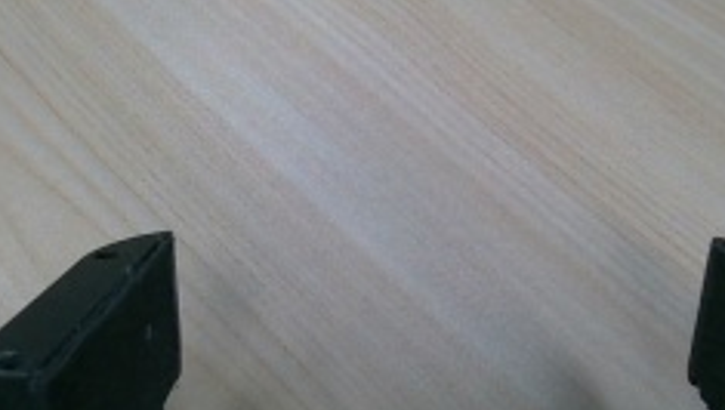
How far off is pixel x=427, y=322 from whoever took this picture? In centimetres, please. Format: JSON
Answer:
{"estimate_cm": 12.2}
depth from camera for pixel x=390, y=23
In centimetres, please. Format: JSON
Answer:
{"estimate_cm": 15.4}
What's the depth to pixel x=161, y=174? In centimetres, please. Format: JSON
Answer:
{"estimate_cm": 13.4}
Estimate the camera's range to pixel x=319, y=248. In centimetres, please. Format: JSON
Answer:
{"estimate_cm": 12.8}
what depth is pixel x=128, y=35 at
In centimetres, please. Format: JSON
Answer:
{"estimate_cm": 14.9}
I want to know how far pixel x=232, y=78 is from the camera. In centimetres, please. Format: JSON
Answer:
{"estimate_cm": 14.5}
